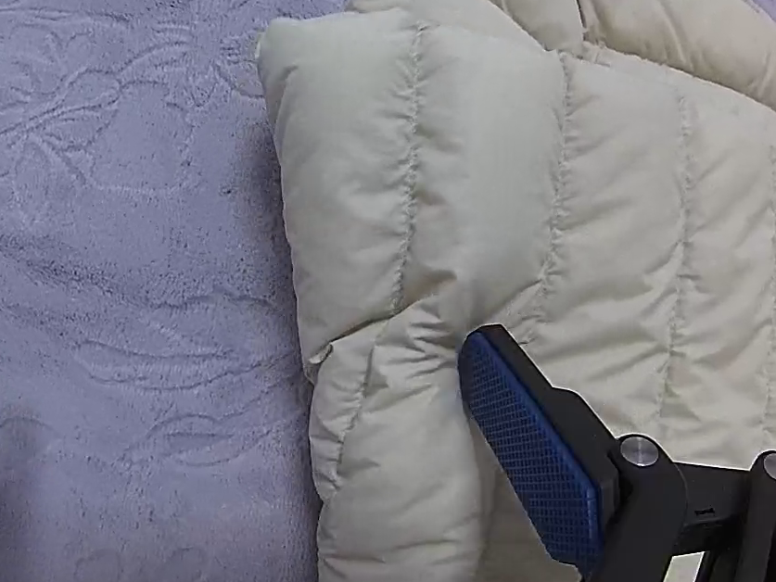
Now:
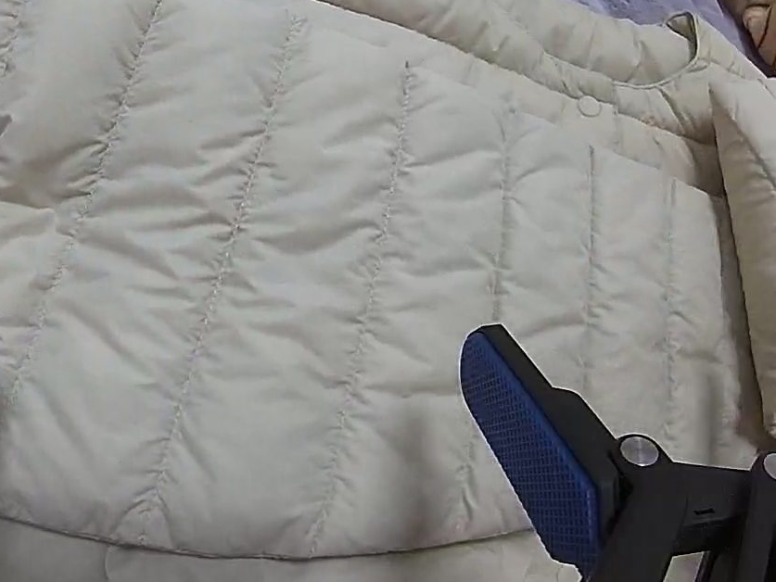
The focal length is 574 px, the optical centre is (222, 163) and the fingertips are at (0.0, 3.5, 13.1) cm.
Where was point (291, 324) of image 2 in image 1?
[720, 443]
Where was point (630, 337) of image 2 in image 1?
out of view
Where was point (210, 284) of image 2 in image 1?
[656, 421]
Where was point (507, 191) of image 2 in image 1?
out of view
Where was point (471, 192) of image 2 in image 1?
out of view
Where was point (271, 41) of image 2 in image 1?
[673, 128]
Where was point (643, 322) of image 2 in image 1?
out of view
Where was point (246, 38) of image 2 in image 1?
[656, 128]
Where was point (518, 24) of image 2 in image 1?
out of view
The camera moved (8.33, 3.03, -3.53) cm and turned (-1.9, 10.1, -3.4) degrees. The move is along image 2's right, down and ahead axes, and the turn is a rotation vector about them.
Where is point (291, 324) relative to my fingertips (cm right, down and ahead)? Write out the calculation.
In image 1: (720, 443)
Lens distortion: too large to triangulate
Depth by eye: about 13.8 cm
Right of the camera = (x - centre x) * depth / focal length = (291 - 222) * 13.8 / 574 = 1.7 cm
Down from the camera = (y - centre y) * depth / focal length = (324 - 163) * 13.8 / 574 = 3.9 cm
From the fingertips = (right, down, depth) - fingertips = (1.7, 3.9, 13.8) - (0.0, 3.5, 13.1) = (1.7, 0.4, 0.7) cm
Would closing now pinch that exact spot? maybe
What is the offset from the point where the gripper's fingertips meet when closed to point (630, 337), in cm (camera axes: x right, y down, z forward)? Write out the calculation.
In image 1: out of view, so can't triangulate
Depth by eye: about 14.1 cm
Right of the camera: about 12.9 cm
Down from the camera: about 5.5 cm
From the fingertips = (right, down, depth) - fingertips = (12.9, 5.5, 14.1) - (0.0, 3.5, 13.1) = (12.9, 2.0, 1.0) cm
Would closing now pinch that exact spot? no
